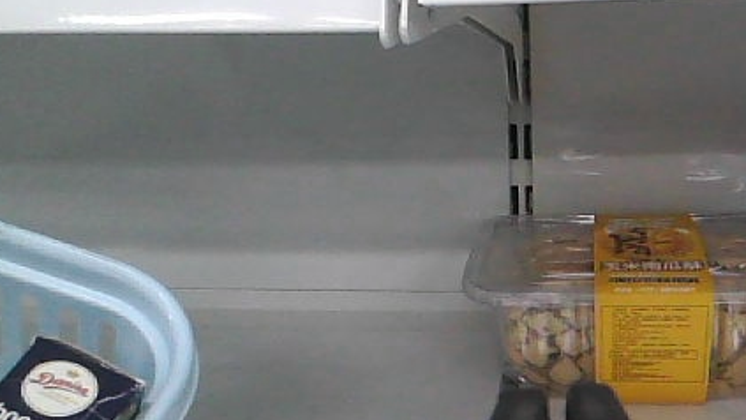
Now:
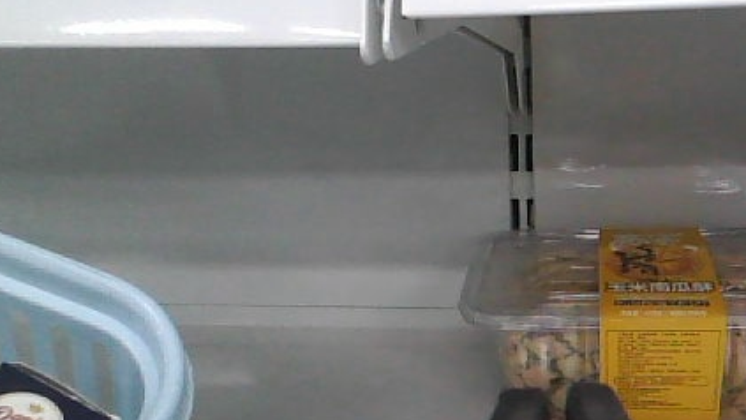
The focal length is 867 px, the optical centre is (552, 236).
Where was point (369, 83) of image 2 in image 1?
[376, 73]
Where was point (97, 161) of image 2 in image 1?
[113, 149]
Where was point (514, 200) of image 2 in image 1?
[513, 187]
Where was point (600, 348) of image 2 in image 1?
[595, 323]
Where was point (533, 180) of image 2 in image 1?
[532, 168]
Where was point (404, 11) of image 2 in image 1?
[420, 0]
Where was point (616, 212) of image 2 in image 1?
[611, 198]
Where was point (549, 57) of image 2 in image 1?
[546, 49]
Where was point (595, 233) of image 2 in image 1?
[590, 218]
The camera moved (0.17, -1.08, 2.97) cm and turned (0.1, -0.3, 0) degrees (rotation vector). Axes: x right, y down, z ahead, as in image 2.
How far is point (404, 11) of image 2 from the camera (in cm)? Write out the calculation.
Same point in image 1: (420, 0)
Lens distortion: small
With the camera's turn undone = (420, 0) rotated by (-0.1, 0.3, 0) degrees = (425, 2)
Parallax in x = 425 - 404 = 21 px
Pixels from centre = 425 - 552 = -127 px
Depth = (focal length × move right - pixels from centre × move ahead) / parallax = (867 × 0.17 - (-127) × 2.97) / 21 = (147.39 - (-377.19)) / 21 = 524.58 / 21 = 25.0 cm
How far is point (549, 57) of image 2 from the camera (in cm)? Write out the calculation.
Same point in image 1: (546, 49)
Lens distortion: small
With the camera's turn undone = (546, 49) rotated by (-0.1, 0.3, 0) degrees = (551, 51)
Parallax in y = 51 - 57 = -6 px, too small to triangulate
Depth ≈ 62.0 cm
